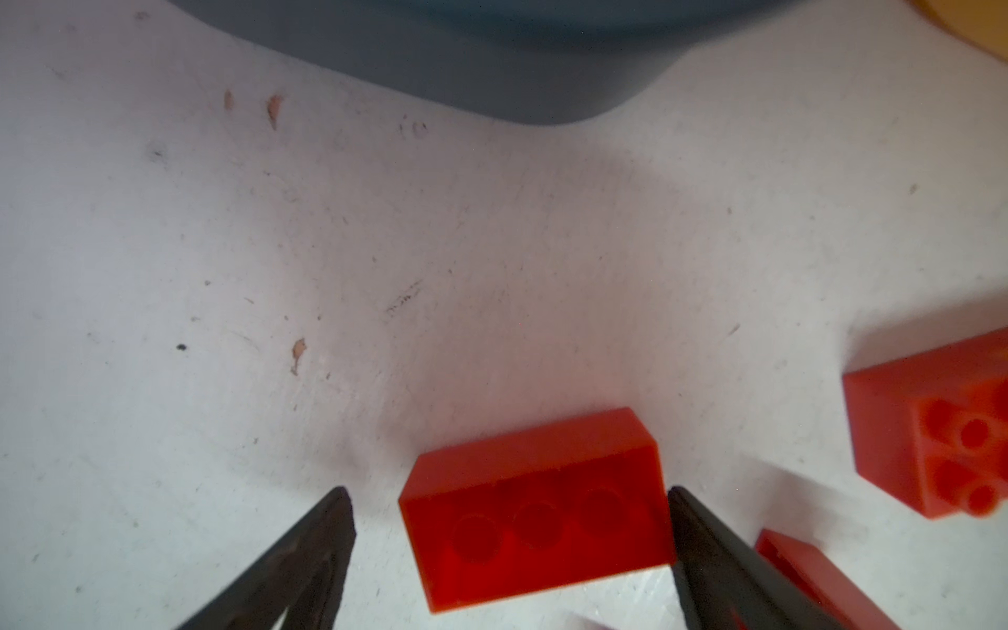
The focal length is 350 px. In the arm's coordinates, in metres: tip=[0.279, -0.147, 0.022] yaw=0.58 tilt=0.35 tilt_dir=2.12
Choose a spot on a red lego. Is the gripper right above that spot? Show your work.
Red lego: at (537, 508)
Spot straight below the gripper: (504, 513)
Gap right in the picture ≈ 0.009 m
Gap up in the picture ≈ 0.004 m
Picture right, in the arm's axes = (cos(yaw), sin(yaw)) = (cos(0.58), sin(0.58)) = (0.836, 0.548)
Picture up, in the arm's axes = (-sin(yaw), cos(yaw)) = (-0.548, 0.836)
Move = gap right × picture right + gap up × picture up = 0.009 × (0.836, 0.548) + 0.004 × (-0.548, 0.836) = (0.005, 0.008) m
Goal = tip + move = (0.279, -0.147) + (0.005, 0.008) = (0.284, -0.139) m
Distance to move = √(0.005² + 0.008²) = 0.009 m
Lined up (within 0.02 m)? 0.009 < 0.02, so yes
